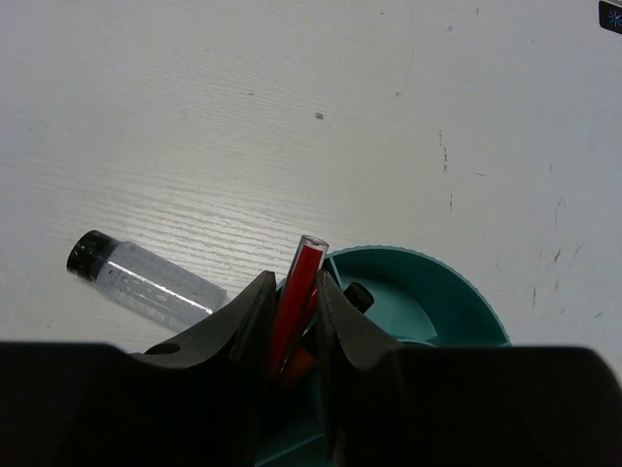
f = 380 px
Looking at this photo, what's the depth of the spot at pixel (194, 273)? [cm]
I'd estimate 26.0 cm.
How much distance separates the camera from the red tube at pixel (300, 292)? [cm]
The depth is 16.8 cm.
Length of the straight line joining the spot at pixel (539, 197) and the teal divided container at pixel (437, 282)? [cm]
Estimated: 18.5 cm.
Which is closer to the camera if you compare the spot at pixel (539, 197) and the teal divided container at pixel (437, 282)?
Pretty sure it's the teal divided container at pixel (437, 282).
